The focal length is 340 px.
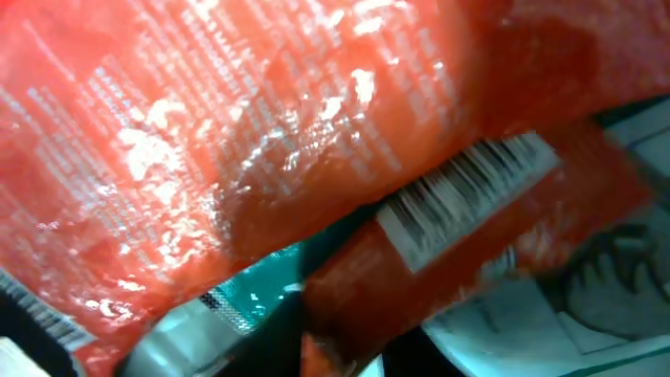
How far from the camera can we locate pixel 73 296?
6.2 cm

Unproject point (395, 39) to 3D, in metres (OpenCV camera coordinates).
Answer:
(0.008, -0.021, 0.047)

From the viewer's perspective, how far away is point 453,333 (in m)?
0.086

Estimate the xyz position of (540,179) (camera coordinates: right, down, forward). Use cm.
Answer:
(3.4, -0.2, 5.7)

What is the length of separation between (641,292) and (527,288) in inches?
1.00

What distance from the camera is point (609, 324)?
0.262 feet

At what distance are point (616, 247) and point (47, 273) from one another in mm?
111

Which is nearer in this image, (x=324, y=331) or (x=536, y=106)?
(x=536, y=106)

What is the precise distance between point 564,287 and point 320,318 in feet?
0.181

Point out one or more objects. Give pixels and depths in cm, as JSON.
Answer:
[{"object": "shiny red packet", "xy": [209, 136], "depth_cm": 5.0}]

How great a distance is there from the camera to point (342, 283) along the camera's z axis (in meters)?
0.072

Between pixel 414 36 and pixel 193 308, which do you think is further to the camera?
pixel 193 308

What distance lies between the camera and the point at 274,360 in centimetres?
6.1

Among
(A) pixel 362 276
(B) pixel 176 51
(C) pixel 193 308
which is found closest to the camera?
(B) pixel 176 51

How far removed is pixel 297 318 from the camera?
0.078 metres

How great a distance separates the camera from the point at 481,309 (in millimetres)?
80

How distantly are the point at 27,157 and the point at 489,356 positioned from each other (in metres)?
0.107

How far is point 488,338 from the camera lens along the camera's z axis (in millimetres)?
85
